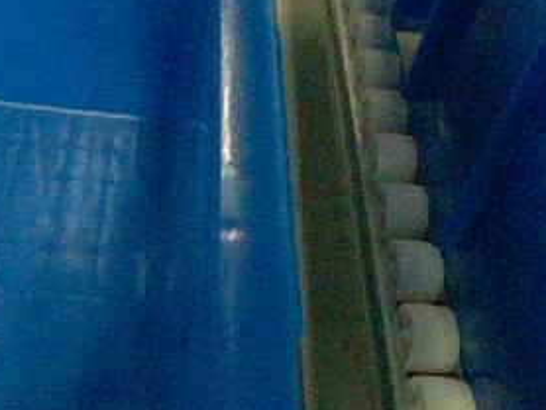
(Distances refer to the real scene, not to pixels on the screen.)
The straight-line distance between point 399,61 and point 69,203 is 233mm.
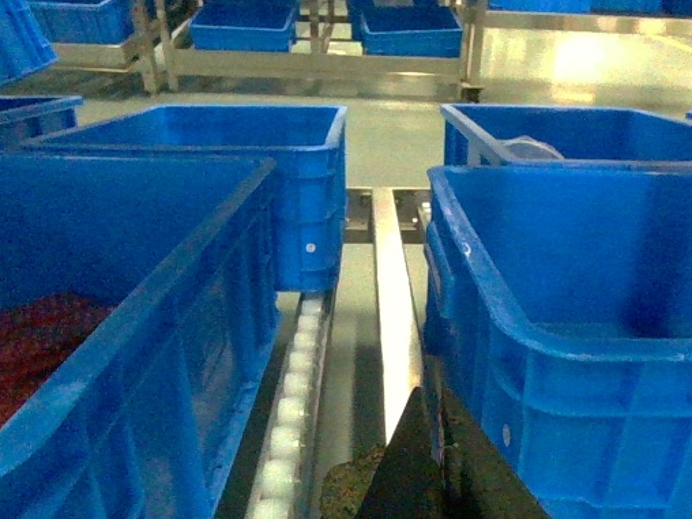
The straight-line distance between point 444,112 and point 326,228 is 431mm.
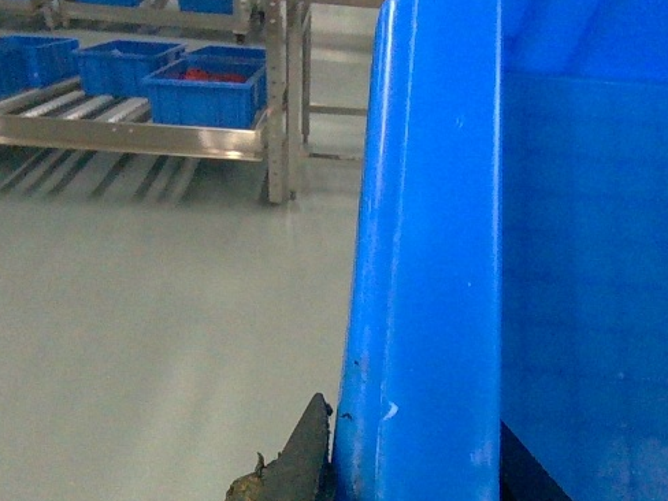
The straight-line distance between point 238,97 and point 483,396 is 1863mm.
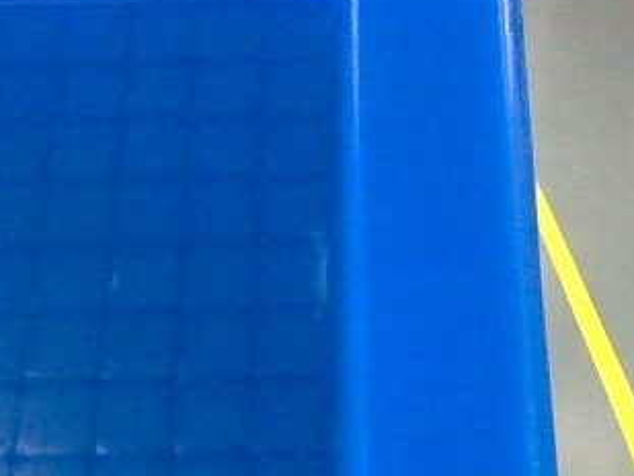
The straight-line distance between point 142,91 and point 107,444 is 111mm.
